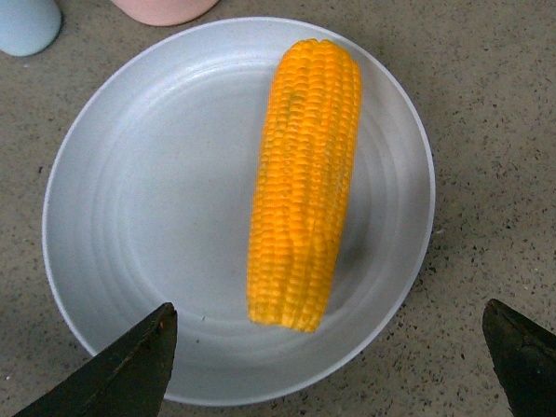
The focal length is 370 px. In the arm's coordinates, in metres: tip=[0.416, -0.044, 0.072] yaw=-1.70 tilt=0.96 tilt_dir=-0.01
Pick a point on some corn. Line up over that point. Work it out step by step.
Corn: at (304, 182)
Where the gripper would land: (342, 347)
Gap right in the picture ≈ -0.014 m
Gap up in the picture ≈ 0.071 m
Picture right, in the arm's axes = (cos(yaw), sin(yaw)) = (cos(-1.70), sin(-1.70)) = (-0.129, -0.992)
Picture up, in the arm's axes = (-sin(yaw), cos(yaw)) = (0.992, -0.129)
Move = gap right × picture right + gap up × picture up = -0.014 × (-0.129, -0.992) + 0.071 × (0.992, -0.129) = (0.072, 0.005) m
Target = tip + move = (0.416, -0.044) + (0.072, 0.005) = (0.488, -0.039) m
Distance to move = √(0.072² + 0.005²) = 0.072 m
Lined up before moving (within 0.02 m)? 0.072 ≥ 0.02, so no
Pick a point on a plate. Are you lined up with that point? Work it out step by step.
Plate: at (140, 205)
Where the gripper would land: (342, 347)
Gap right in the picture ≈ -0.125 m
Gap up in the picture ≈ 0.088 m
Picture right, in the arm's axes = (cos(yaw), sin(yaw)) = (cos(-1.70), sin(-1.70)) = (-0.129, -0.992)
Picture up, in the arm's axes = (-sin(yaw), cos(yaw)) = (0.992, -0.129)
Move = gap right × picture right + gap up × picture up = -0.125 × (-0.129, -0.992) + 0.088 × (0.992, -0.129) = (0.103, 0.113) m
Target = tip + move = (0.416, -0.044) + (0.103, 0.113) = (0.519, 0.069) m
Distance to move = √(0.103² + 0.113²) = 0.153 m
Lined up (within 0.02 m)? 0.153 ≥ 0.02, so no
